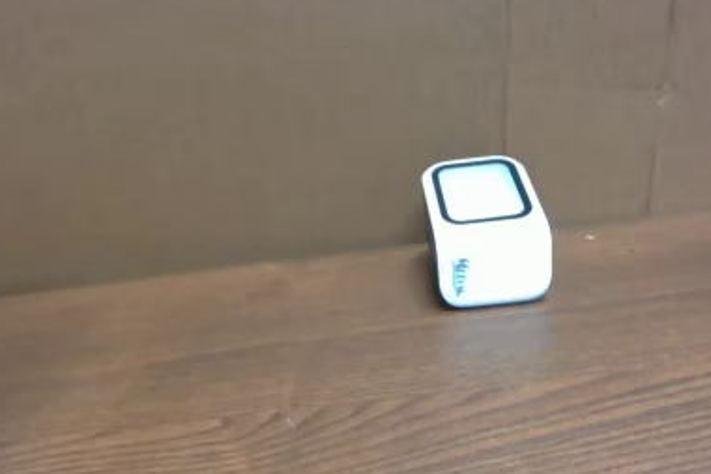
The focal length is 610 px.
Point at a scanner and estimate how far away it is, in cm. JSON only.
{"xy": [485, 229], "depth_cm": 47.1}
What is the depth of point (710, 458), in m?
0.324
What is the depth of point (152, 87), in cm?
56.3
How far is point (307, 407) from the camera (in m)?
0.406
